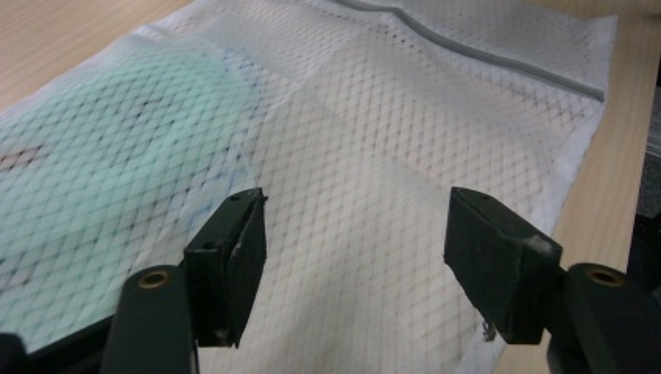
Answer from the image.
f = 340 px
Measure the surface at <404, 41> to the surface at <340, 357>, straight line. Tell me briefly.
The distance of the surface at <404, 41> from the surface at <340, 357> is about 21 centimetres.
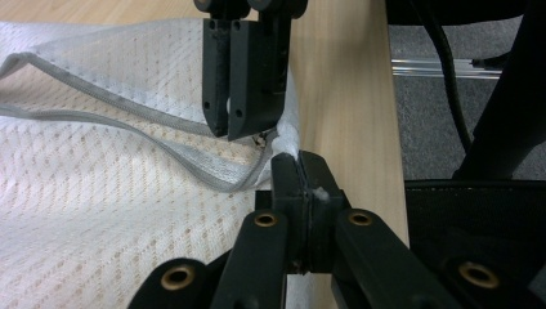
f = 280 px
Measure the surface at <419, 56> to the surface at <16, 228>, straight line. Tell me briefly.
The distance of the surface at <419, 56> from the surface at <16, 228> is about 137 centimetres.
